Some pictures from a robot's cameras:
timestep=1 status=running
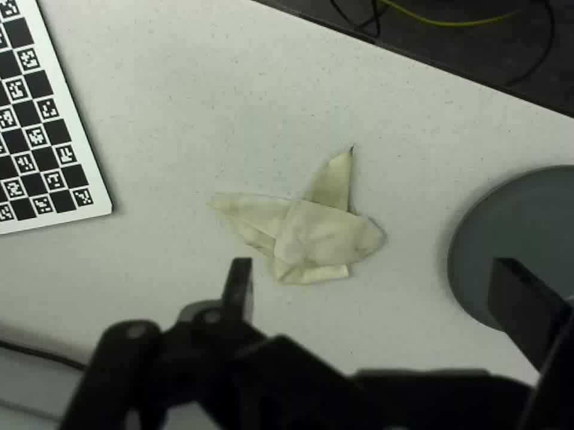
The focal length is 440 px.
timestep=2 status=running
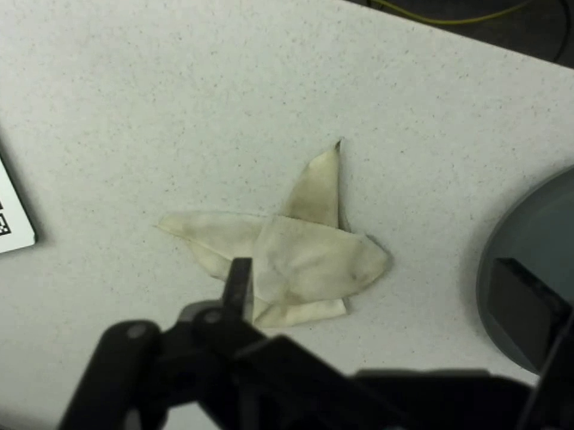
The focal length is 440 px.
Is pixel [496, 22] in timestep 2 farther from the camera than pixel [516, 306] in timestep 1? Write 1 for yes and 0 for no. 1
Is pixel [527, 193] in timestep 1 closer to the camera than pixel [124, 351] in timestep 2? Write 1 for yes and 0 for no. 0
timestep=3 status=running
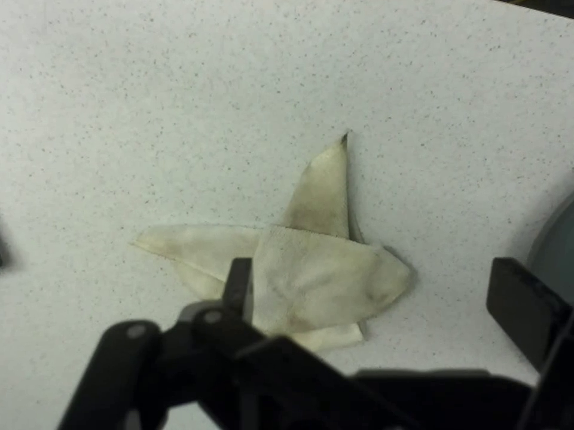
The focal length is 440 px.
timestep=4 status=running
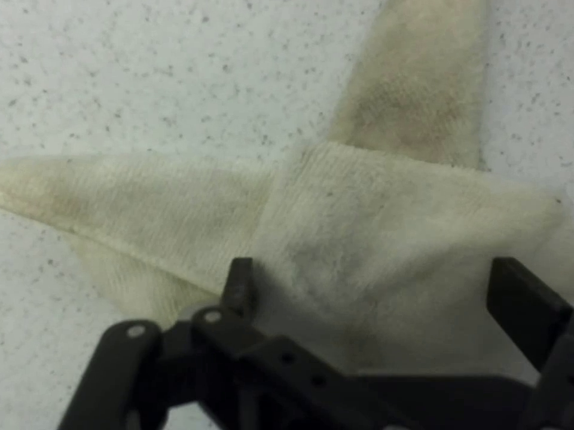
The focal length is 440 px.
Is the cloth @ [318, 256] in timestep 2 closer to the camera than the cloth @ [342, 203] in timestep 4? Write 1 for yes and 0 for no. 0
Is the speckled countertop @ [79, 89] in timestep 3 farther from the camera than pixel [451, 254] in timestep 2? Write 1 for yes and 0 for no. 0
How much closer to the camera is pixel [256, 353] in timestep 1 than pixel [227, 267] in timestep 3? 11.8 inches
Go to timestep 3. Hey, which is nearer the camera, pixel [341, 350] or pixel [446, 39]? pixel [446, 39]
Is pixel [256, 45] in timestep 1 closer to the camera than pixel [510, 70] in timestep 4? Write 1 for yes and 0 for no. 0
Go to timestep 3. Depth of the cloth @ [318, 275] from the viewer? around 14.8 inches
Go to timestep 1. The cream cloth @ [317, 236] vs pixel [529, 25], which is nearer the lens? the cream cloth @ [317, 236]
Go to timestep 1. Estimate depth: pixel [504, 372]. around 27.5 inches
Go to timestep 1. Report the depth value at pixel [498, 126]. around 21.2 inches
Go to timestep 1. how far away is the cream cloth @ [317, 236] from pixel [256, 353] around 20.7 inches
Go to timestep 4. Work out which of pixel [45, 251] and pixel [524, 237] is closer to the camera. pixel [524, 237]
